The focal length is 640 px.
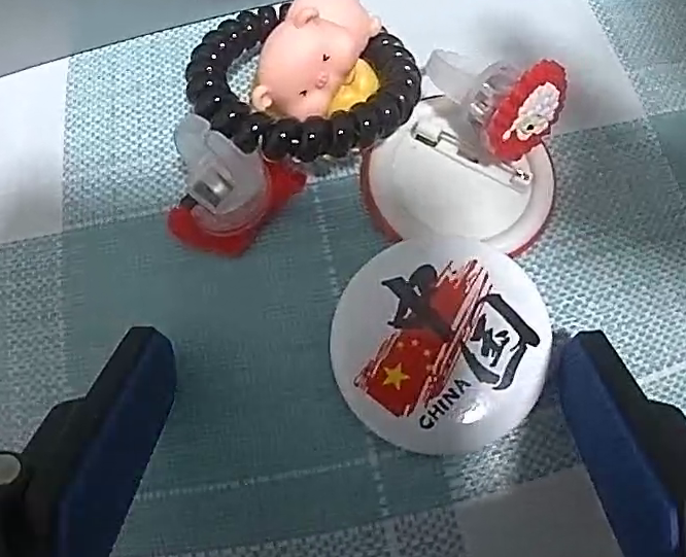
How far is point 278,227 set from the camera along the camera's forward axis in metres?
0.133

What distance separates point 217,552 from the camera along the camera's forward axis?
0.365 ft

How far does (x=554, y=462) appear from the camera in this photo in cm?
11.5

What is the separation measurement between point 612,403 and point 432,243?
4.8 centimetres

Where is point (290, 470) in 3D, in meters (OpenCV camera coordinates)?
(-0.010, 0.036, 0.117)

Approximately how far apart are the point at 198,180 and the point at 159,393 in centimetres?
4.2

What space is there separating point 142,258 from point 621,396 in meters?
0.097

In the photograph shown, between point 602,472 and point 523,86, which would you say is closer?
point 602,472

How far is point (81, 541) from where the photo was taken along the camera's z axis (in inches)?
2.97

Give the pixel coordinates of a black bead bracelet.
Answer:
(220,57)

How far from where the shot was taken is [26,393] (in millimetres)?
121

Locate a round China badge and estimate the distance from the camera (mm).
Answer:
(442, 355), 116 mm

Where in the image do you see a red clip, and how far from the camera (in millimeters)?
(224,201), 122 millimeters

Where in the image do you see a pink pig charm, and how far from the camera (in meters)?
(316,64), 0.122 meters

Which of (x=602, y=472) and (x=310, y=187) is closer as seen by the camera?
(x=602, y=472)

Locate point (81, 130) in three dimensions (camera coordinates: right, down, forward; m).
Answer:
(-0.064, -0.034, 0.142)

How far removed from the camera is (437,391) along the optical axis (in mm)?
115

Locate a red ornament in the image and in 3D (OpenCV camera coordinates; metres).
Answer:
[526,112], at (0.036, -0.032, 0.118)

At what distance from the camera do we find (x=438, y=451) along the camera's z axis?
0.115 m

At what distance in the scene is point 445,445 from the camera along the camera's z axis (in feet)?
0.377

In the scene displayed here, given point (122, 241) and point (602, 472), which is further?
point (122, 241)
